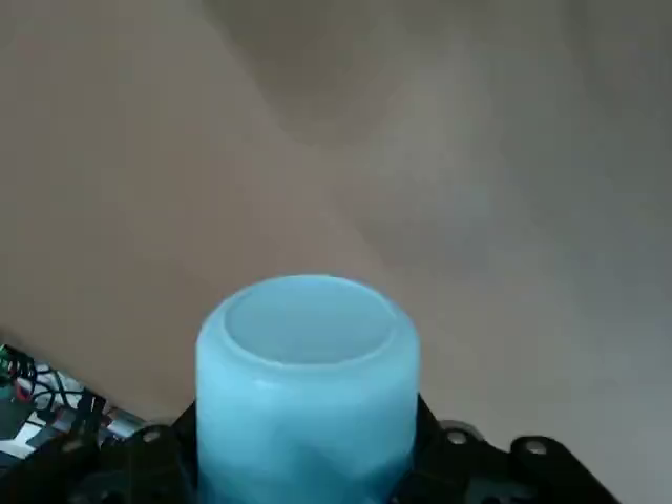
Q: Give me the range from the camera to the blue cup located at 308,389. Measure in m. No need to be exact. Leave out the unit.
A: 0.09
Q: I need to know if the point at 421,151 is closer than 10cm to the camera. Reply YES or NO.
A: NO
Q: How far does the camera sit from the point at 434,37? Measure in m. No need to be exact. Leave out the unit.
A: 0.19
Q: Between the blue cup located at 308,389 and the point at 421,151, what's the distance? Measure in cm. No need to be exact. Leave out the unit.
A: 17
